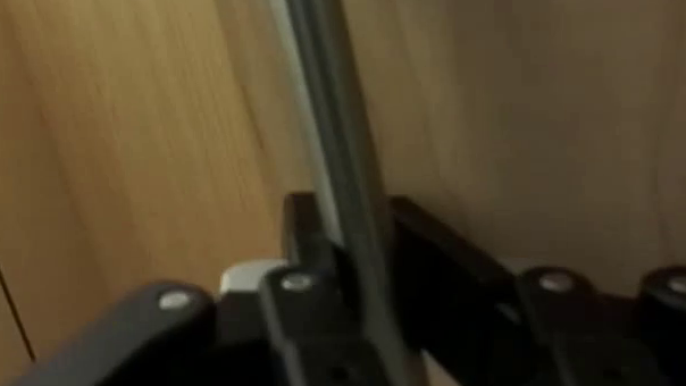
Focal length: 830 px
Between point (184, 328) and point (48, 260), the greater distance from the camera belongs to point (48, 260).
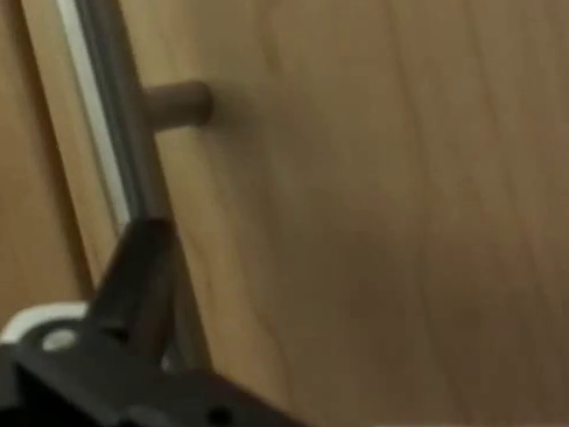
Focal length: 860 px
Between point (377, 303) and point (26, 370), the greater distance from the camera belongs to point (377, 303).
